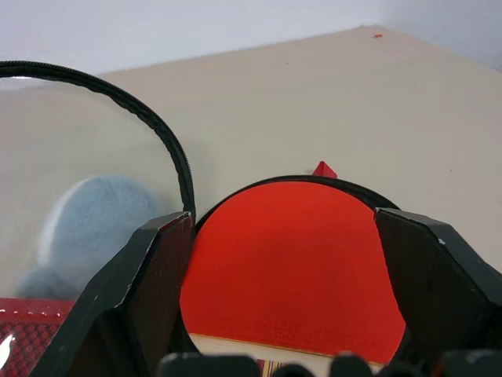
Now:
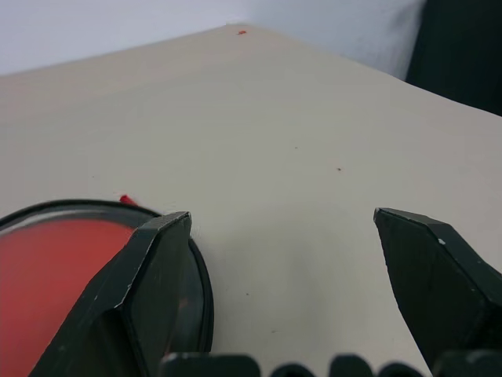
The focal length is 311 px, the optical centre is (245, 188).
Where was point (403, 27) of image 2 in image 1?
out of view
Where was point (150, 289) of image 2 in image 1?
on the gripper
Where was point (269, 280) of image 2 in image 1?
hidden
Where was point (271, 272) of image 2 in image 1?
hidden
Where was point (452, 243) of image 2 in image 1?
on the gripper
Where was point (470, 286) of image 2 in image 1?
on the gripper
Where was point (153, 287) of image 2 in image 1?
on the gripper
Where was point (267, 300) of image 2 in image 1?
hidden
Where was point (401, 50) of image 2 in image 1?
out of view
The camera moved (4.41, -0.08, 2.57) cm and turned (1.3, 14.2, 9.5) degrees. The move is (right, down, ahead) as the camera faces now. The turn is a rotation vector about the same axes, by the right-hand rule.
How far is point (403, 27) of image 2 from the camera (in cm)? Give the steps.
Match in image 1: out of view, so can't triangulate
Estimated depth ≈ 97.4 cm
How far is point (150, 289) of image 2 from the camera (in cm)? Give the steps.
Match in image 1: it moves with the camera, so can't triangulate
Estimated depth ≈ 6.8 cm
